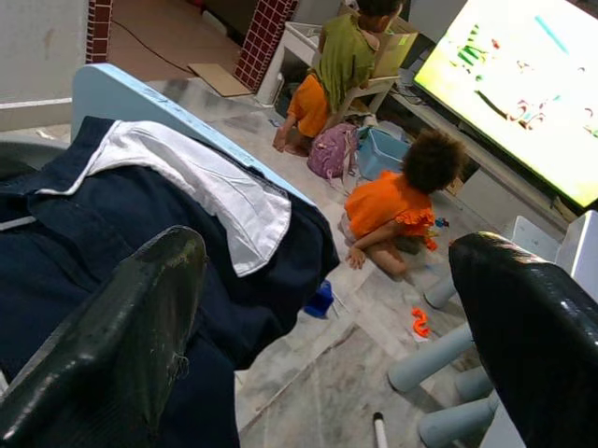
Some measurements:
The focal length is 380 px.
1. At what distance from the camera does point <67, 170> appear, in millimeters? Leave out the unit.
341
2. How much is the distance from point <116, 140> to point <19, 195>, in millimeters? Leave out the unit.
111
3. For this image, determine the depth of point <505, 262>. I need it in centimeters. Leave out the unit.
7.8
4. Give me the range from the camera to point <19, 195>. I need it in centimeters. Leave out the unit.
28.4
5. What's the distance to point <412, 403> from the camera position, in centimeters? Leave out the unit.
109.0
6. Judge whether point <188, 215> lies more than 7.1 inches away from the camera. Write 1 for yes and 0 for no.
1
